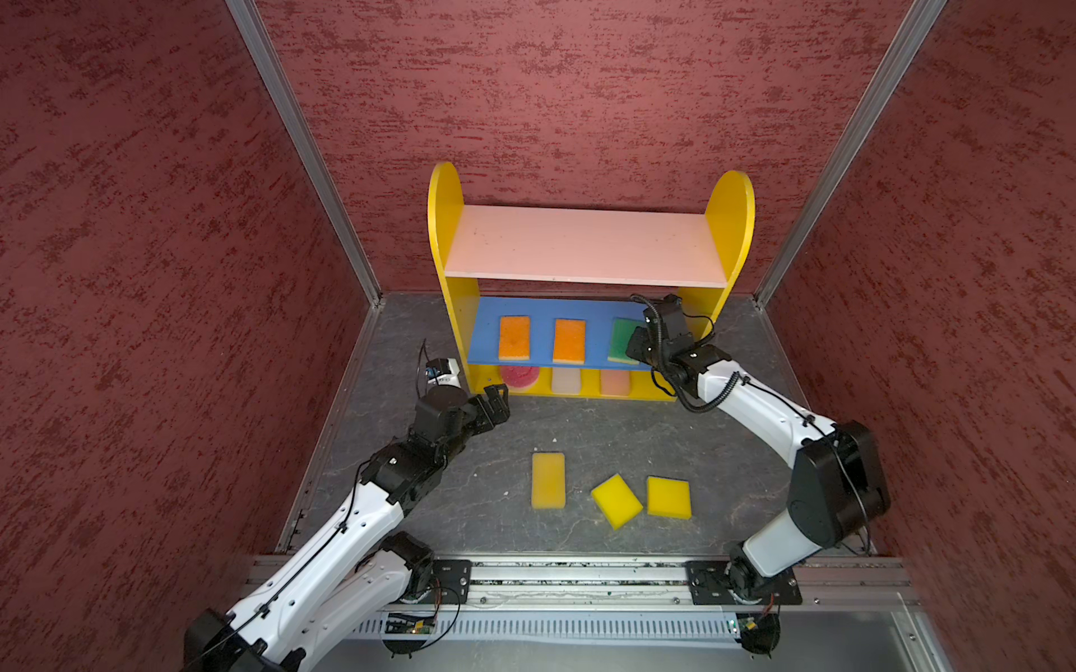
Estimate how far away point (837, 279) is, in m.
0.964
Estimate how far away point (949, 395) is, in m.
0.689
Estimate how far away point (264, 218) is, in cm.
79.8
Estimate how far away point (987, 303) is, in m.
0.631
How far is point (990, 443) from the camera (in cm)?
62.2
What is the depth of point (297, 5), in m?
0.728
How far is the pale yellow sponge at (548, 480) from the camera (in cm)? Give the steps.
Endpoints: (548, 452), (548, 509)
Physical size ≈ 11.7 cm
Apparent size = 509 - 452 = 57 px
Focal length ≈ 410 px
Distance from the camera = focal length × physical size / apparent size = 410 × 11.7 / 57 = 84.2 cm
